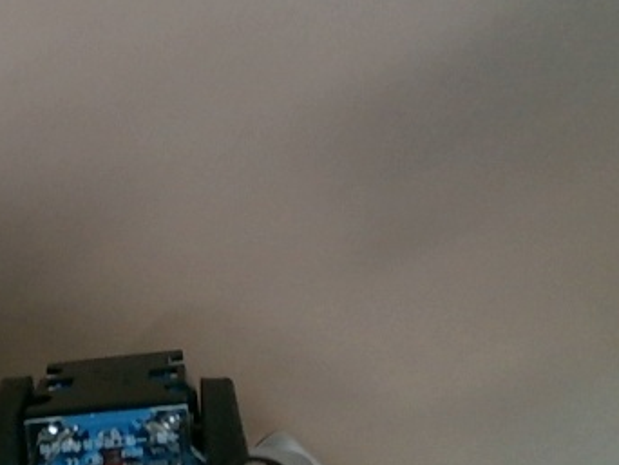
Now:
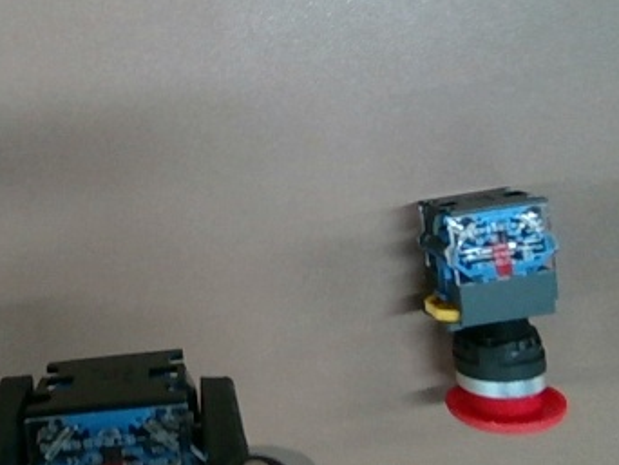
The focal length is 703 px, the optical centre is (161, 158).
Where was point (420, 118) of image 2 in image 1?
out of view
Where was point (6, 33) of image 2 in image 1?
out of view
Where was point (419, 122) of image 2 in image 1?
out of view
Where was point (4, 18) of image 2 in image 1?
out of view
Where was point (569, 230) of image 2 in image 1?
out of view
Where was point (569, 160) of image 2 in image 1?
out of view
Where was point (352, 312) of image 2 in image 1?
out of view
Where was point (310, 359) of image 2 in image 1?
out of view
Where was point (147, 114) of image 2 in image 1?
out of view
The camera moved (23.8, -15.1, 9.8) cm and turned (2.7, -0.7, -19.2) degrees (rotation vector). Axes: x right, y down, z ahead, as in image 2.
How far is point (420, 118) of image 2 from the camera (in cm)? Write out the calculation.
In image 1: out of view, so can't triangulate
Estimated depth ≈ 24.4 cm
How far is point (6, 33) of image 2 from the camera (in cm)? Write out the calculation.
In image 1: out of view, so can't triangulate
Estimated depth ≈ 24.3 cm
